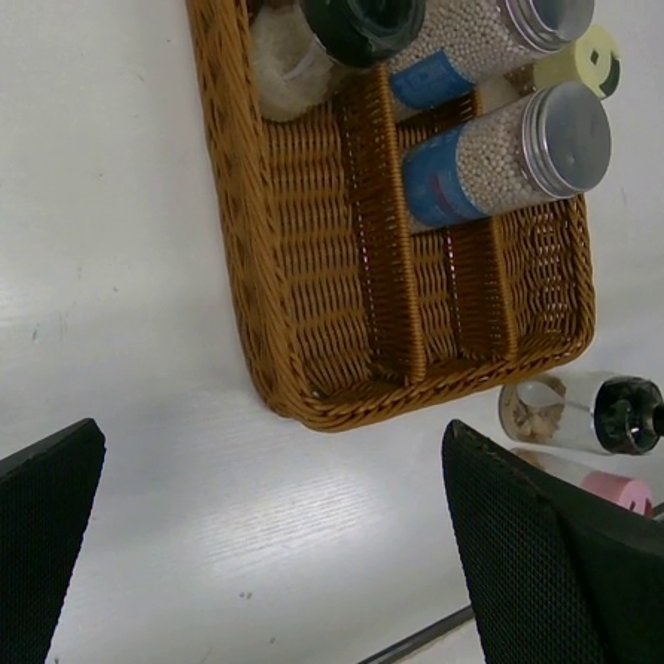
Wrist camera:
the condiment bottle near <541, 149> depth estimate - 0.294 meters.
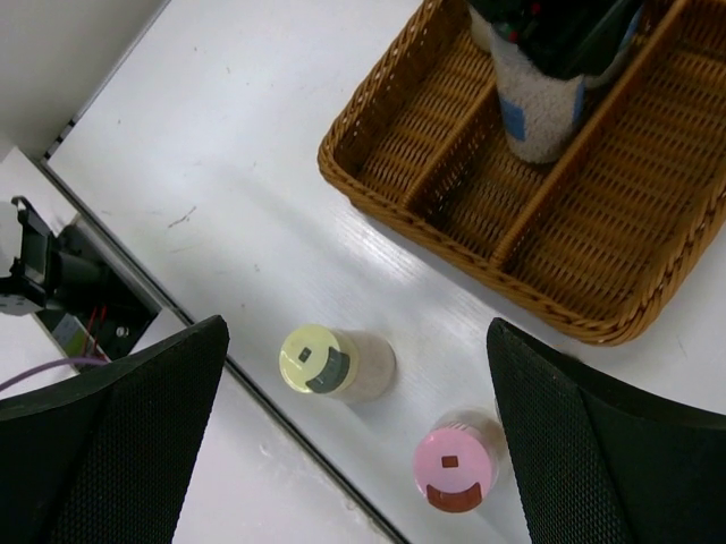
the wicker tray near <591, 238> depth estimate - 0.352 meters.
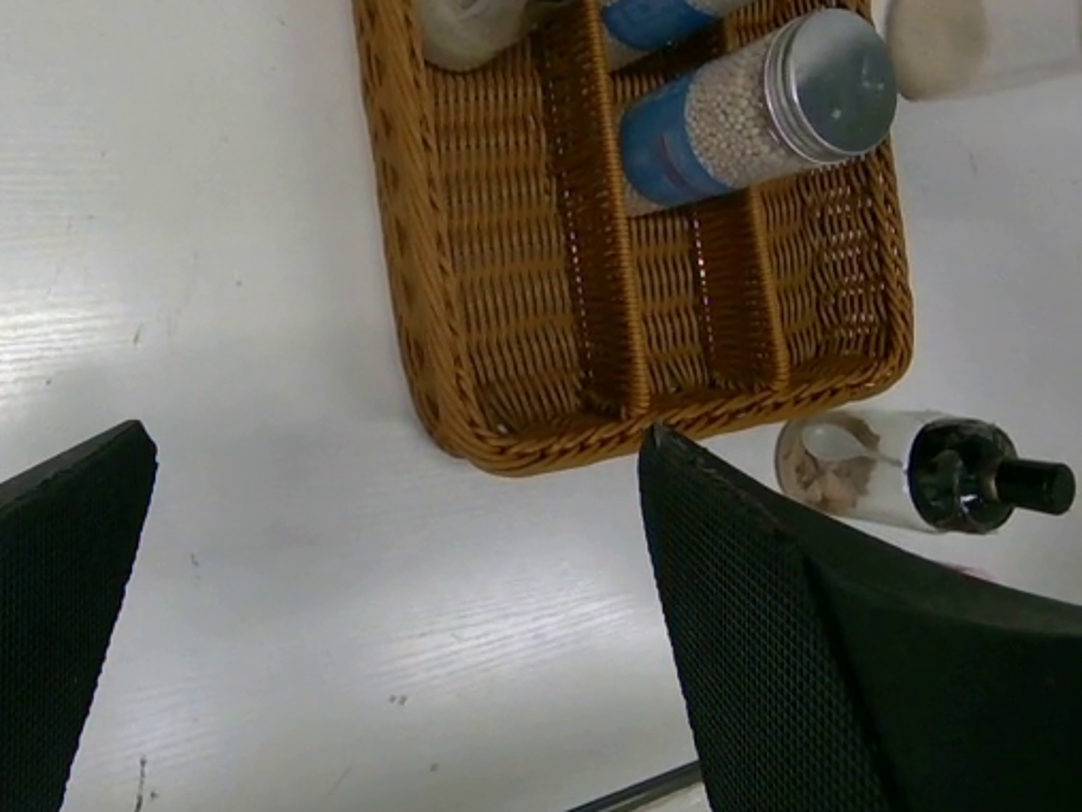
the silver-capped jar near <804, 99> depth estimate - 0.313 meters.
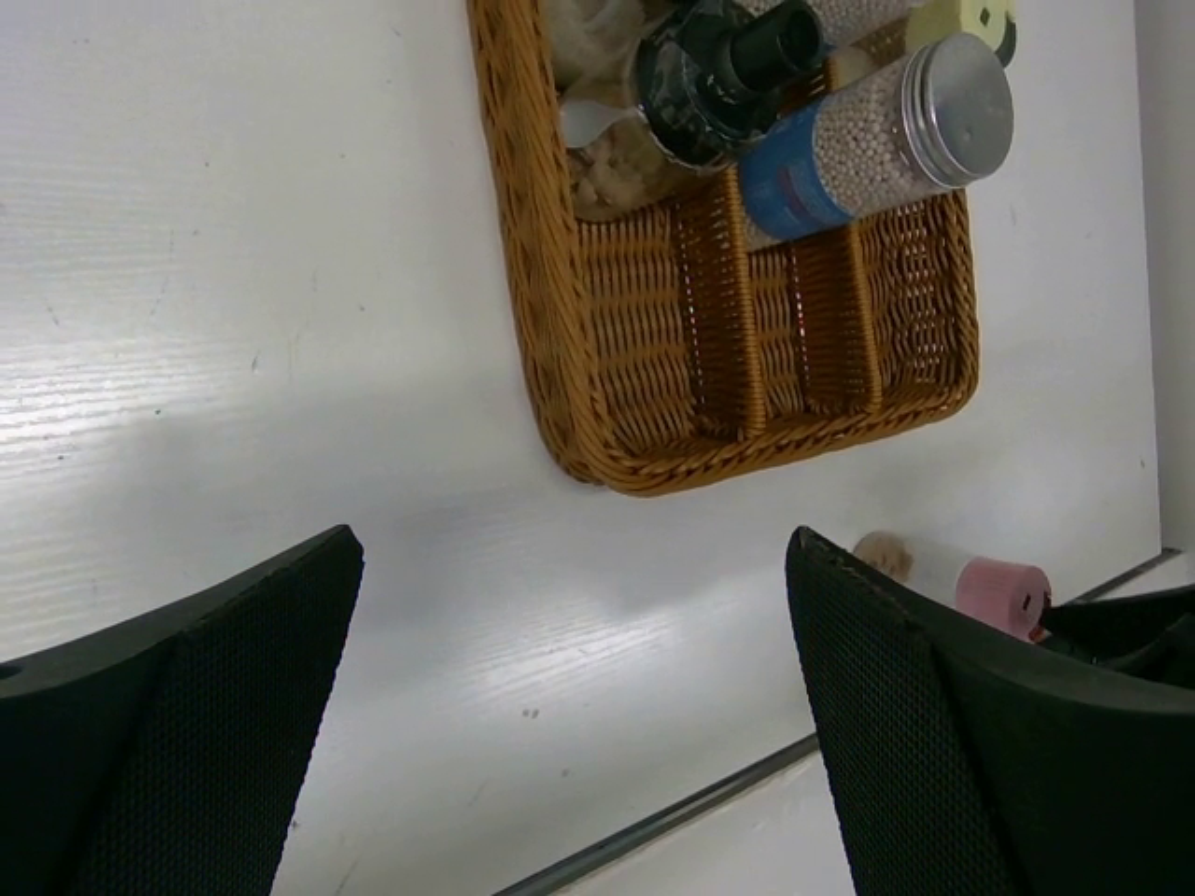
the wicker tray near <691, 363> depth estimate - 0.407 meters.
